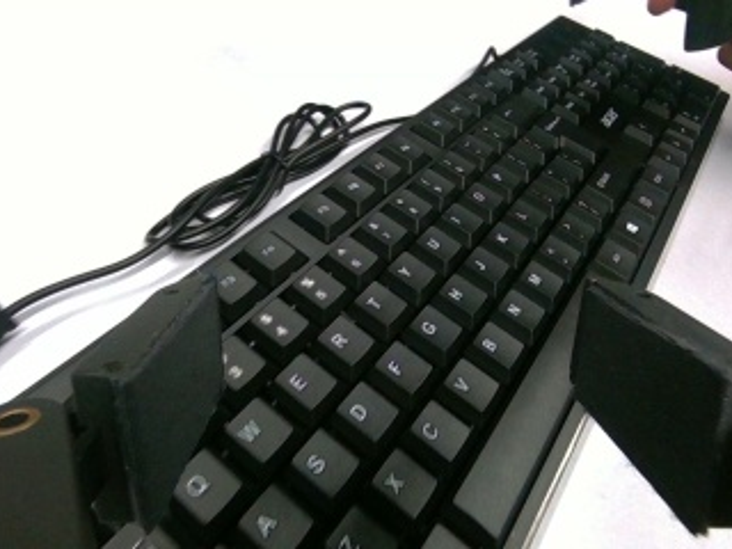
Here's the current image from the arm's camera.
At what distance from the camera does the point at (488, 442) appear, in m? 0.144 m
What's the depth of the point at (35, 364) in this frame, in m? 0.154 m
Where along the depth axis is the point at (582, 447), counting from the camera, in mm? 166 mm
